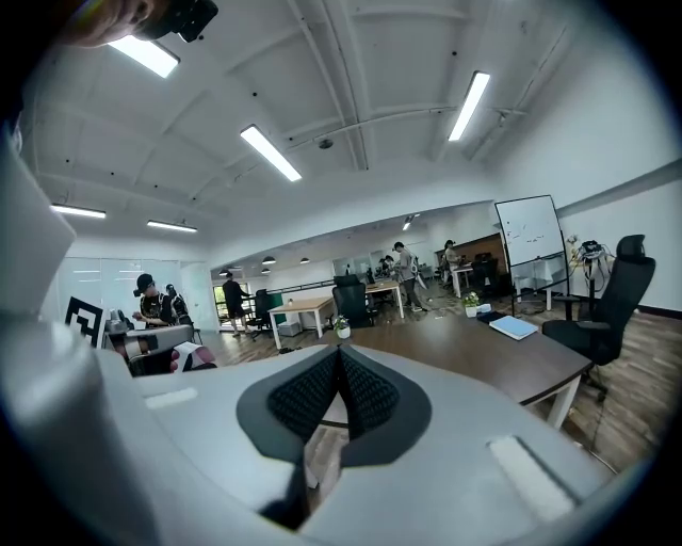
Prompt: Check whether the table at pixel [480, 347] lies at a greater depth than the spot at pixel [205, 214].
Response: no

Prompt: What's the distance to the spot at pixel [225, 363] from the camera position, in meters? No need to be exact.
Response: 2.23

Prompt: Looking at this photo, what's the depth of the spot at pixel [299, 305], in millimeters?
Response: 2812

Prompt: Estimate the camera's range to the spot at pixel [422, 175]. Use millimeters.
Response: 2973

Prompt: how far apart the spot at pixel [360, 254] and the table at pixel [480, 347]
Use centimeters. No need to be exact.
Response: 508

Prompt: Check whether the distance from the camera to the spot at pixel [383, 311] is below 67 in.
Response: no

